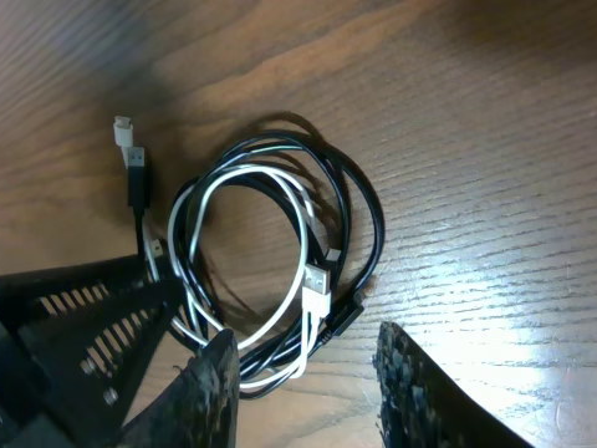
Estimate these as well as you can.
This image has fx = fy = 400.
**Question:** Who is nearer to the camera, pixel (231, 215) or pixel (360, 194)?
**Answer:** pixel (360, 194)

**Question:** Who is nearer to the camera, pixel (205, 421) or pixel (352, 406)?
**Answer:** pixel (205, 421)

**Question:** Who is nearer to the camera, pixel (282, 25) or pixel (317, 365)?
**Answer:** pixel (282, 25)

